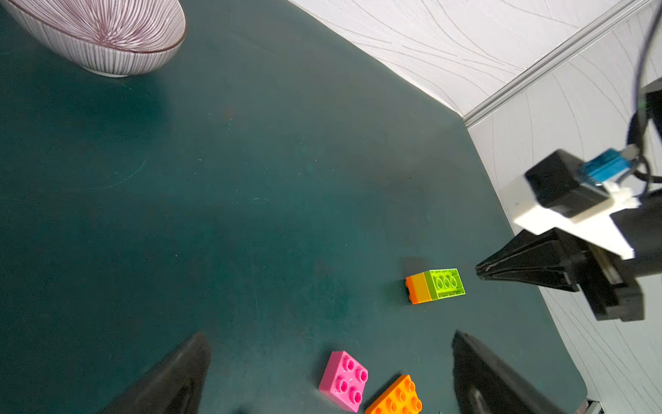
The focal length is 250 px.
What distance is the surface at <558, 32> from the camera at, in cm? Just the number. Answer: 59.3
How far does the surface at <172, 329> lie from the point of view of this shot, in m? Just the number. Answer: 0.171
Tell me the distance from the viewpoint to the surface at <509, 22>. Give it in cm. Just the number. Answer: 55.5
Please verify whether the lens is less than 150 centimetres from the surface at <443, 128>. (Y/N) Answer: Y
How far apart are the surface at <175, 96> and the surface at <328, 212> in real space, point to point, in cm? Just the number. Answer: 18.8
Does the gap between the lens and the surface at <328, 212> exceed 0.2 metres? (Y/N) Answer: Y
